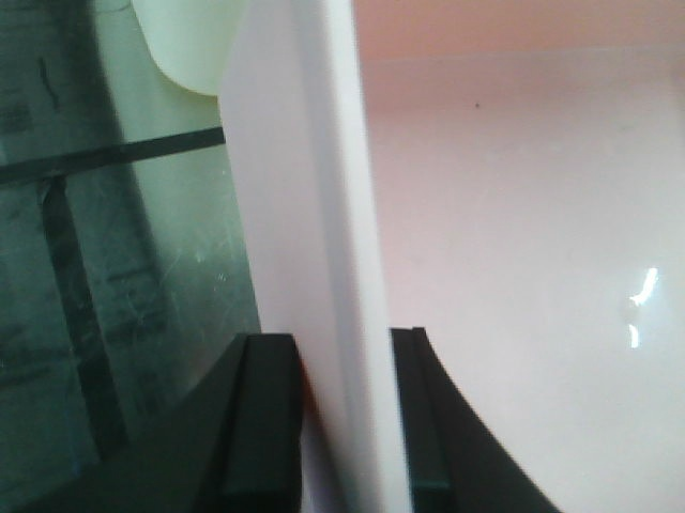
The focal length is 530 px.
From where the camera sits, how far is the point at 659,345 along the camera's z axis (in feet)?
0.72

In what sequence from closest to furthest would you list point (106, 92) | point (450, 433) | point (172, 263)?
point (450, 433) → point (172, 263) → point (106, 92)

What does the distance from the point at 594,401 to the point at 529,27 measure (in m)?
0.14

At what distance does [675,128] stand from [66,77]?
37.9cm

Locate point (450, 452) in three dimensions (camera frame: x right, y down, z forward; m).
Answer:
(0.015, 0.029, 0.069)

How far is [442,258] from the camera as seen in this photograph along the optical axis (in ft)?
0.63

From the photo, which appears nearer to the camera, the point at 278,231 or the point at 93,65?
the point at 278,231

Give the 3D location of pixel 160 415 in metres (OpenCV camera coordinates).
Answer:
(-0.092, 0.098, 0.283)

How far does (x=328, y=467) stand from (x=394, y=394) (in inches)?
1.32

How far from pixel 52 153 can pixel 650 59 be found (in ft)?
1.13

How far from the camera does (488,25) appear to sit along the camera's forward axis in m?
0.19

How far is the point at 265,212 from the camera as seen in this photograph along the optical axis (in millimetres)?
129

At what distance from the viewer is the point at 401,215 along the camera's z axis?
0.19 meters

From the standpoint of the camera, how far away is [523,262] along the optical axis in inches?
7.97

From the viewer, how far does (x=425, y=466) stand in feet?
0.22

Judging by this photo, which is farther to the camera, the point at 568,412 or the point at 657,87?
the point at 657,87

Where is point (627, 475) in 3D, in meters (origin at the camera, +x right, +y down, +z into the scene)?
(0.117, 0.096, 0.209)

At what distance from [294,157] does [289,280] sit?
29 millimetres

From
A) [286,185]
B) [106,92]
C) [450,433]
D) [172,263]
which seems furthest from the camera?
[106,92]

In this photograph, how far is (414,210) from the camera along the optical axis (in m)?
0.19

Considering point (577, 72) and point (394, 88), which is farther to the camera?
point (577, 72)

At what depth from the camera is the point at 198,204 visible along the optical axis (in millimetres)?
351

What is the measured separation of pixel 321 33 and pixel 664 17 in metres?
0.21
